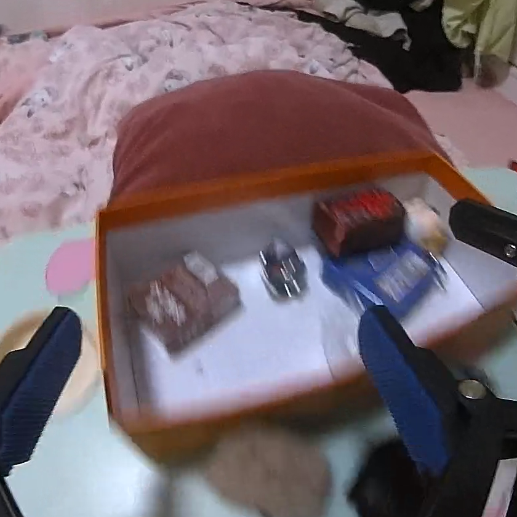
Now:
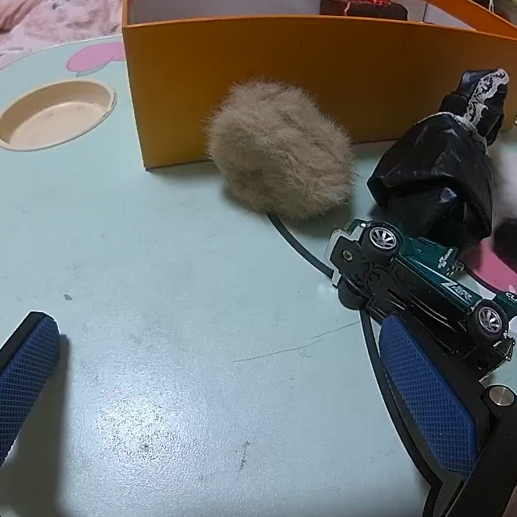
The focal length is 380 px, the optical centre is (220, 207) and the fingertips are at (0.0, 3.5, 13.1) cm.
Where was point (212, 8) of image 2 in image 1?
[193, 241]
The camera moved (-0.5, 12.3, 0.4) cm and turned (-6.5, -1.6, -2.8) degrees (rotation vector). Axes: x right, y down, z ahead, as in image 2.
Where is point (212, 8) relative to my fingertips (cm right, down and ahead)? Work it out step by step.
Same point in image 1: (193, 241)
Lens distortion: too large to triangulate
Depth by eye ≈ 23.0 cm
Right of the camera ≈ -0.6 cm
Down from the camera ≈ -13.3 cm
Offset = (right, down, depth) - fingertips = (-0.6, -13.3, 23.0) - (0.0, 3.5, 13.1) = (-0.6, -16.8, 9.9) cm
Between the fingers? no
